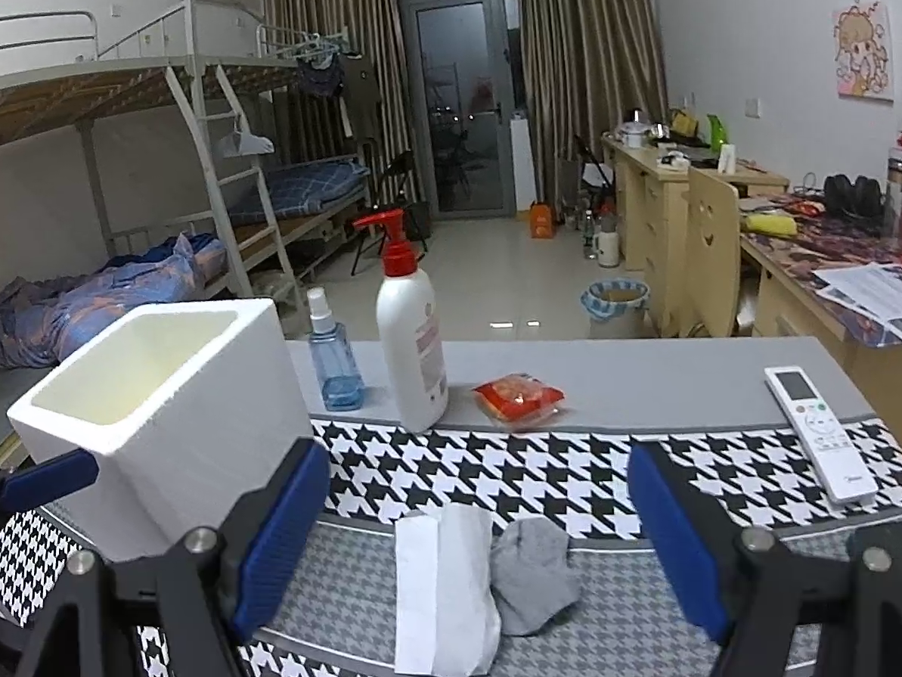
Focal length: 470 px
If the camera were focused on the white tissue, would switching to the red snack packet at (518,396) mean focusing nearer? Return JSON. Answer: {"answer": "no"}
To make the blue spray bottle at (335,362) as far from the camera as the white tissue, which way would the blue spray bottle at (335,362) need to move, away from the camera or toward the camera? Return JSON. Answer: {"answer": "toward the camera"}
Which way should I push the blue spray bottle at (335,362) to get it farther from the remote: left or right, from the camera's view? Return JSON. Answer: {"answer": "left"}
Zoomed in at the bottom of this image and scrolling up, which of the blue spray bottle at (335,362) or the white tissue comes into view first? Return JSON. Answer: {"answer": "the white tissue"}
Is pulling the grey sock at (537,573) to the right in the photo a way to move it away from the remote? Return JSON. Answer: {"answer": "no"}
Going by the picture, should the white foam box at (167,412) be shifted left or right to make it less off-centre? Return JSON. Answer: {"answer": "right"}
